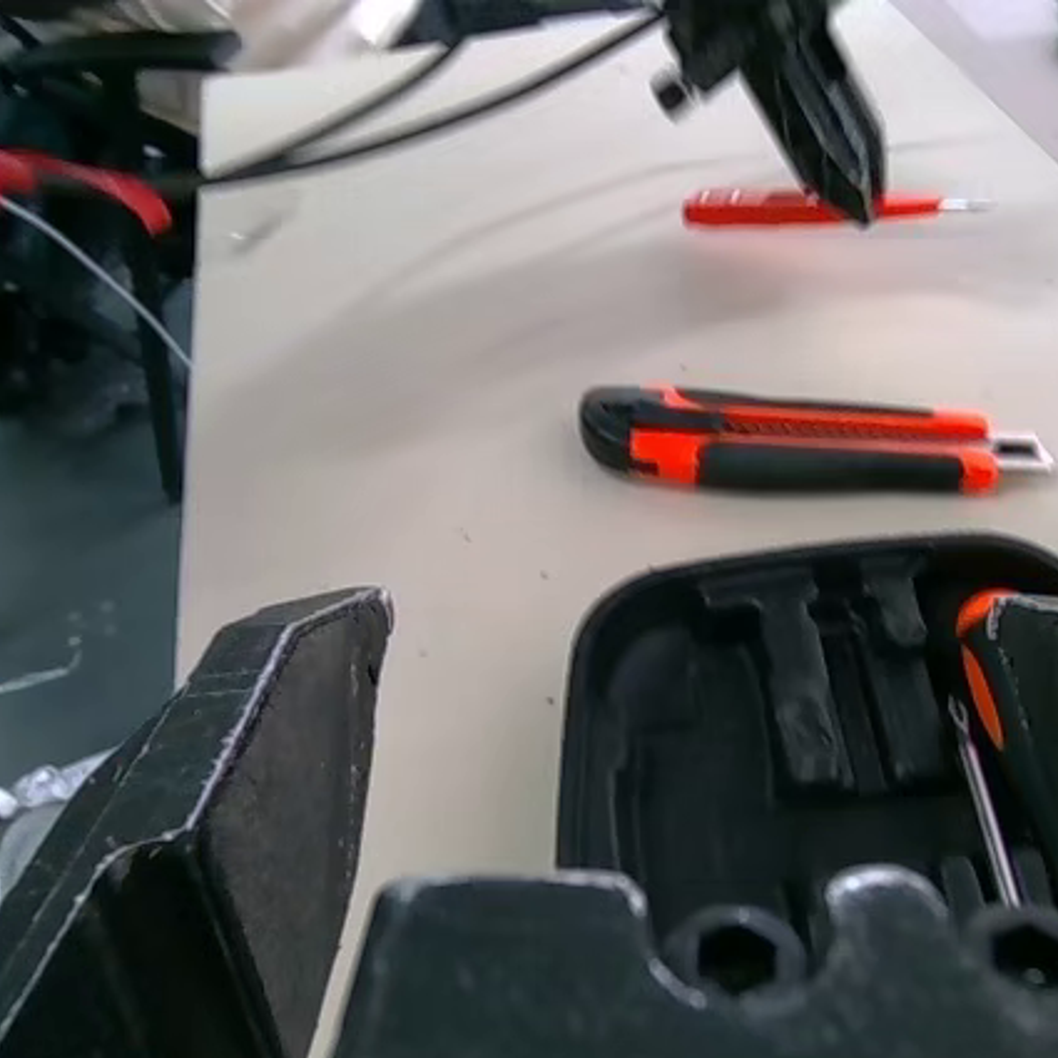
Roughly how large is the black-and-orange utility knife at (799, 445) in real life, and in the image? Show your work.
Real size ≈ 15.4 cm
Edge pixels: (582, 427), (1050, 467)
Apparent size = √((1050 − 582)² + (467 − 427)²) = 470 px
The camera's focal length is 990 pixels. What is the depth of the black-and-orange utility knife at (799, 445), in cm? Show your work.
Distance = focal length × real size ÷ apparent size = 990 × 15.4 ÷ 470 = 32.4 cm
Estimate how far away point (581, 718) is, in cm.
24.1
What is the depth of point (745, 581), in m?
0.270
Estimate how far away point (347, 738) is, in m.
0.087
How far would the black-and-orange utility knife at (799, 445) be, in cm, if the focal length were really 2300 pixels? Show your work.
Distance = focal length × real size ÷ apparent size = 2300 × 15.4 ÷ 470 = 75.4 cm
